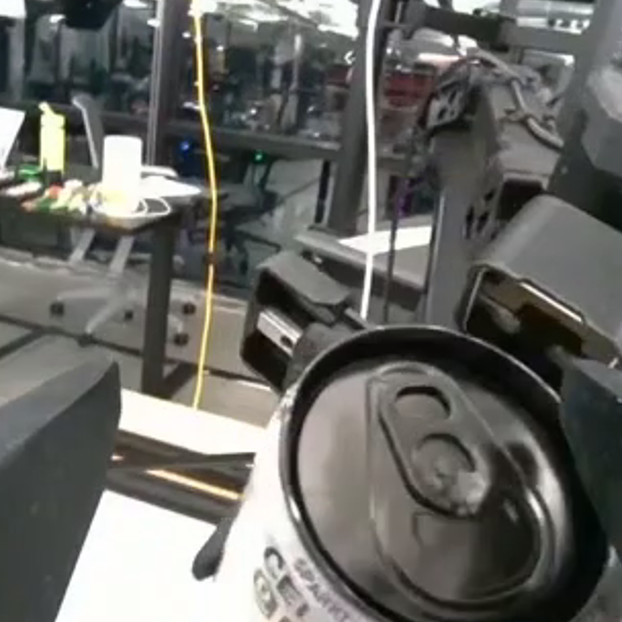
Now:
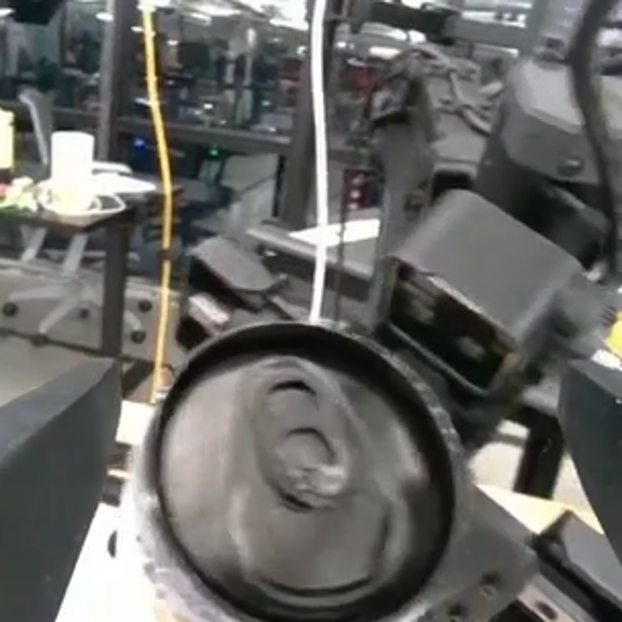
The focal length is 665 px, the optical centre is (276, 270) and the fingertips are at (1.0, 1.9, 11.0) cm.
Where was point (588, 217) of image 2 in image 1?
out of view
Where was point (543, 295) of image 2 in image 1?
out of view
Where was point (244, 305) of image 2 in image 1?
[318, 319]
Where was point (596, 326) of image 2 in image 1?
out of view
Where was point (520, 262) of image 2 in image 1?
[618, 269]
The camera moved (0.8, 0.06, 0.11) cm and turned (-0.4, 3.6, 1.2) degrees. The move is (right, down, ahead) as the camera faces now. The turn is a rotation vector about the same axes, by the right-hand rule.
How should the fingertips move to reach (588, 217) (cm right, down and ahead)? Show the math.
Match in image 1: out of view, so can't triangulate
Depth: about 22.2 cm
Right of the camera = (x - centre x) * depth / focal length = (588 - 276) * 22.2 / 665 = 10.4 cm
Down from the camera = (y - centre y) * depth / focal length = (217 - 270) * 22.2 / 665 = -1.8 cm
Offset = (right, down, depth) - fingertips = (10.4, -1.8, 22.2) - (1.0, 1.9, 11.0) = (9.4, -3.7, 11.2) cm
Is that point where the fingertips would close? no
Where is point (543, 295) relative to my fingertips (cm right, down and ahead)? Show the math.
Match in image 1: out of view, so can't triangulate
Depth: about 17.8 cm
Right of the camera = (x - centre x) * depth / focal length = (543 - 276) * 17.8 / 665 = 7.1 cm
Down from the camera = (y - centre y) * depth / focal length = (295 - 270) * 17.8 / 665 = 0.7 cm
Offset = (right, down, depth) - fingertips = (7.1, 0.7, 17.8) - (1.0, 1.9, 11.0) = (6.1, -1.2, 6.8) cm
Is that point where the fingertips would close? no
